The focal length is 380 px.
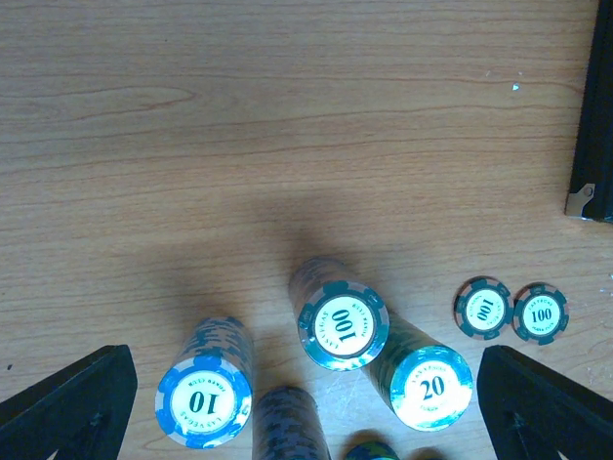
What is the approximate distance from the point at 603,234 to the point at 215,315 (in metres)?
0.258

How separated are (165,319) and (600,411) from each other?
0.207m

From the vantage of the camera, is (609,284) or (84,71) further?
(609,284)

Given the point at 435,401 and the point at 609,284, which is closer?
the point at 435,401

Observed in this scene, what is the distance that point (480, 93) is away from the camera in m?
0.239

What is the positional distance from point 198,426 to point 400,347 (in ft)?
0.312

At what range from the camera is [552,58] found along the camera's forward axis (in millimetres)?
244

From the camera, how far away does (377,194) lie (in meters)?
0.233

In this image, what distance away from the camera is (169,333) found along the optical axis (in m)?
0.221

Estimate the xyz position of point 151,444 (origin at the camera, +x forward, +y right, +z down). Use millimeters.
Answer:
(222, -91, 127)

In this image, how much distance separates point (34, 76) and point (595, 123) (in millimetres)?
329

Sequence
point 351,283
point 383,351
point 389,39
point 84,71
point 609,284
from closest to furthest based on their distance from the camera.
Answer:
point 351,283
point 383,351
point 84,71
point 389,39
point 609,284

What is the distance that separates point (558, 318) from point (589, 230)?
0.062m

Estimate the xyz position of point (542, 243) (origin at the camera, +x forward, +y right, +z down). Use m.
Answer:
(0.248, 0.154, 0.009)

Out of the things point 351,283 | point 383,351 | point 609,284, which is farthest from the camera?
point 609,284

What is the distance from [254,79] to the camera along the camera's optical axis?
0.222 metres

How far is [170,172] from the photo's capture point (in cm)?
21.8

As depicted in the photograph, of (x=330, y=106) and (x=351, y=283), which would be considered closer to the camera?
(x=351, y=283)

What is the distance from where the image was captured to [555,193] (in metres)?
0.248

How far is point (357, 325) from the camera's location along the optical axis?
165 millimetres

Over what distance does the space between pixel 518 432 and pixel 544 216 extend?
8.13 inches

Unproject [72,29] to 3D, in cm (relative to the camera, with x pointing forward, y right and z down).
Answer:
(20.8, -12.9, -11.1)

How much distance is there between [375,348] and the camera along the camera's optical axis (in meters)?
0.166
